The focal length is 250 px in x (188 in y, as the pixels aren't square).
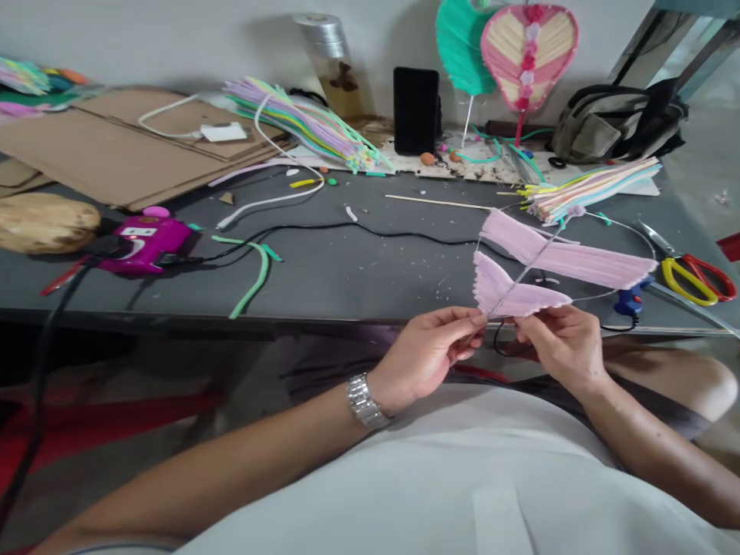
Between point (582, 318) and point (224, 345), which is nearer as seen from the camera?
point (582, 318)

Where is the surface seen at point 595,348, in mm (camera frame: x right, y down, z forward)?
(191, 84, 169)

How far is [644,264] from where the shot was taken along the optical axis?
5.06 inches

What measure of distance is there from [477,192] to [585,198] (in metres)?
0.188

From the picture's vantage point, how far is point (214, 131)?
53.4 centimetres

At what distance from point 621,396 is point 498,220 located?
0.251 m

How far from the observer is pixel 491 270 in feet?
0.764

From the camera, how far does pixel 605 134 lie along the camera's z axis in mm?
323

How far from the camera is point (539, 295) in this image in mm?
193

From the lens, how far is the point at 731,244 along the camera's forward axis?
788 millimetres

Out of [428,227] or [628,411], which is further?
[428,227]

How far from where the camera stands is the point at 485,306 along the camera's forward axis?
0.234 m

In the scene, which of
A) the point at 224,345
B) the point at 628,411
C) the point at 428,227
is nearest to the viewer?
the point at 628,411

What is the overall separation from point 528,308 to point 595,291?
179mm

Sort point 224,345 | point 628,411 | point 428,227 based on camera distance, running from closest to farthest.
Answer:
point 628,411, point 428,227, point 224,345

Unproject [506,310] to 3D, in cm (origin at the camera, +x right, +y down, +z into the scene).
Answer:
(12.8, 4.3, 21.6)

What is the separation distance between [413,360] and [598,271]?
0.183 metres

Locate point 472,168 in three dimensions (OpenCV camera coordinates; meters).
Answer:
(0.188, -0.277, 0.444)

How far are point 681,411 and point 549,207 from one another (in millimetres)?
430

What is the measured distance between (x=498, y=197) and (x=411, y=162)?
0.195 metres

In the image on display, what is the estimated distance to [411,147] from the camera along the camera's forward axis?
485 millimetres

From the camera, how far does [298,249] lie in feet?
1.378

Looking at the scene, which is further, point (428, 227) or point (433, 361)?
point (428, 227)
